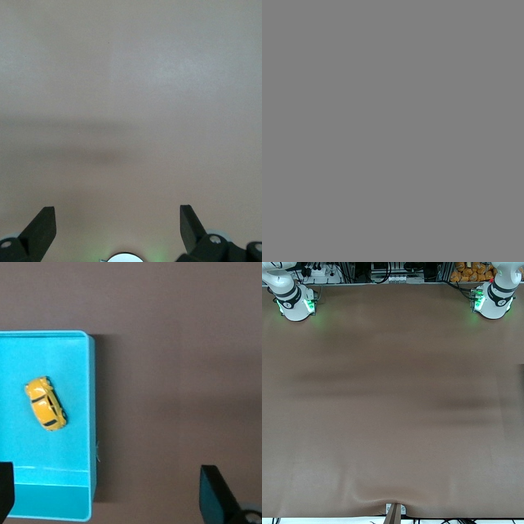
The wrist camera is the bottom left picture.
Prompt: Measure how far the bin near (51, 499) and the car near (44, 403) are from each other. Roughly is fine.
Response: 18 cm

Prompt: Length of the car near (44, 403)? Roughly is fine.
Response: 10 cm

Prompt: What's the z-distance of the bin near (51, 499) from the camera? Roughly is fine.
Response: 59 cm

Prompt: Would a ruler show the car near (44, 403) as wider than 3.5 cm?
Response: yes

